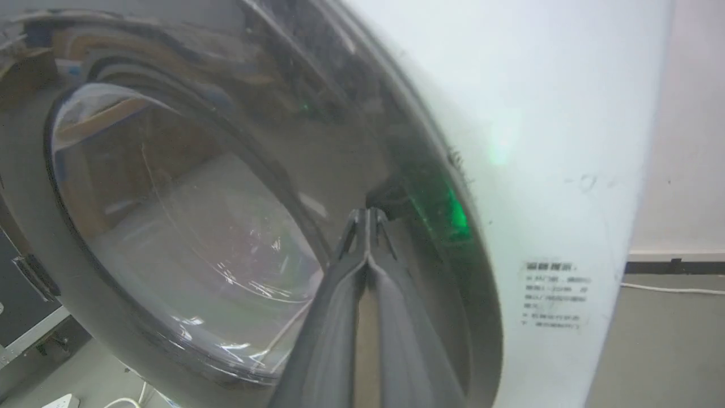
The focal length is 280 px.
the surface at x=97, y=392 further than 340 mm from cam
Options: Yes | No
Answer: Yes
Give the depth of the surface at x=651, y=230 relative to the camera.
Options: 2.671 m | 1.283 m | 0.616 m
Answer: 0.616 m
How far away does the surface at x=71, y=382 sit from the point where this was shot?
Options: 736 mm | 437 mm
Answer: 736 mm
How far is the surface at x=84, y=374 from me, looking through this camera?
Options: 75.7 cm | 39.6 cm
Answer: 75.7 cm
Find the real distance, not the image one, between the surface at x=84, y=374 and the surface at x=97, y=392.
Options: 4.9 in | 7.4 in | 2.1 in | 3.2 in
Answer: 4.9 in
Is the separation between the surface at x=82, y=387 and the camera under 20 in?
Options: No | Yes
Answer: No
